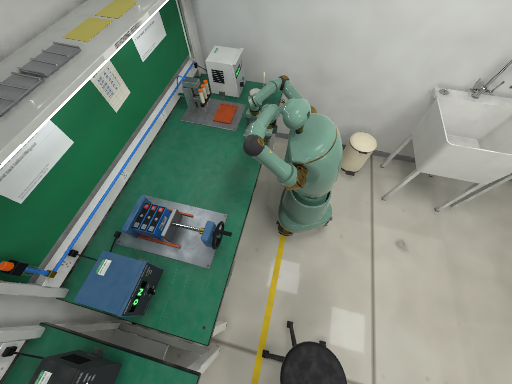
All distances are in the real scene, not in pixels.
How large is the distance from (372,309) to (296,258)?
685 millimetres

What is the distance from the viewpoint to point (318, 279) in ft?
5.92

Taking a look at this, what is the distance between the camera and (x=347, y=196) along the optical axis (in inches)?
85.92

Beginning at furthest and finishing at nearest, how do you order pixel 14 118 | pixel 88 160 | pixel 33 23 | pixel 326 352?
pixel 326 352 > pixel 88 160 > pixel 33 23 > pixel 14 118

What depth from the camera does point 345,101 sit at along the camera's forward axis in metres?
1.97

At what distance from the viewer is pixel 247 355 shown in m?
1.55

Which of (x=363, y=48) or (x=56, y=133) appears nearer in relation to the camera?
(x=56, y=133)

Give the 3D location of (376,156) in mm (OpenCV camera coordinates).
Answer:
(1355, -399, 2429)

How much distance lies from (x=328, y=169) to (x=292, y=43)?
1.16 meters

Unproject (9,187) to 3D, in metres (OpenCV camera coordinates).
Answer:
(-0.840, -0.015, 0.736)

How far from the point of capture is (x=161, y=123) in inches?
57.35

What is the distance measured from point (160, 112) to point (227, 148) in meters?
0.48

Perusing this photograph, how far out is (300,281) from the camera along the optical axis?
5.890 ft

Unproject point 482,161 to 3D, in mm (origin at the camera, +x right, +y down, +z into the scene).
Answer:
(1524, -205, 1454)

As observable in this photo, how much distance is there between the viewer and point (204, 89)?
144.3 centimetres

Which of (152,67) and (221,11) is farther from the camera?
(221,11)

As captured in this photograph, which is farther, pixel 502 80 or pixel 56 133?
pixel 502 80

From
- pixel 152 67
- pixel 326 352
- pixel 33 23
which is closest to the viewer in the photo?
pixel 33 23

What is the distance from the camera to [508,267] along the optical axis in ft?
6.08

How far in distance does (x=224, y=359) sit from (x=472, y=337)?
6.049ft

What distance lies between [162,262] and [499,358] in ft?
7.93

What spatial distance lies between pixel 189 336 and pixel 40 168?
2.948ft

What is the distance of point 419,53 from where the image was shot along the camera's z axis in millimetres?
1522
